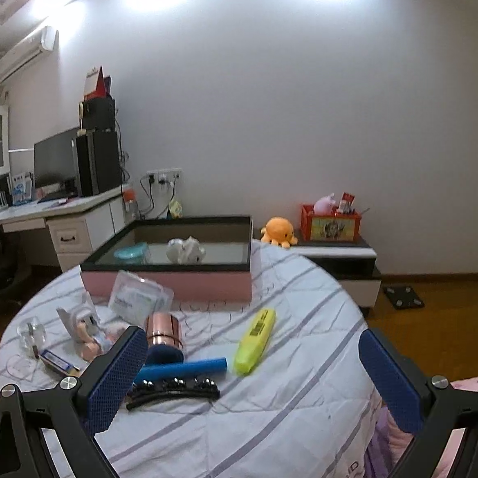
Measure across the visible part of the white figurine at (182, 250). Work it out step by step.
Physical size ~ 6.9 cm
Edge pixels: (166, 250), (205, 250)
Size in pixels = 205 - 166 = 39 px
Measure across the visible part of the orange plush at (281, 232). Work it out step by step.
Physical size ~ 16.2 cm
Edge pixels: (264, 227), (294, 236)
Size in pixels = sqrt((294 - 264)**2 + (236 - 227)**2) = 31 px
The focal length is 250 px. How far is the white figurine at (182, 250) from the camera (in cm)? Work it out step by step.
Depth = focal length * physical size / size in pixels = 250 * 6.9 / 39 = 44.2 cm
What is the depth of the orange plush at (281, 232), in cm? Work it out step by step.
Depth = focal length * physical size / size in pixels = 250 * 16.2 / 31 = 130.6 cm
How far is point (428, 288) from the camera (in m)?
1.600
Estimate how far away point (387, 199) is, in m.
1.455
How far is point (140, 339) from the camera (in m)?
0.099
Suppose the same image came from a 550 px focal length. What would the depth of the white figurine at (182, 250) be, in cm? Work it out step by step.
Depth = focal length * physical size / size in pixels = 550 * 6.9 / 39 = 97.3 cm
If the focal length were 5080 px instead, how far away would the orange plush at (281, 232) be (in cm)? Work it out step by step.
Depth = focal length * physical size / size in pixels = 5080 * 16.2 / 31 = 2654.7 cm
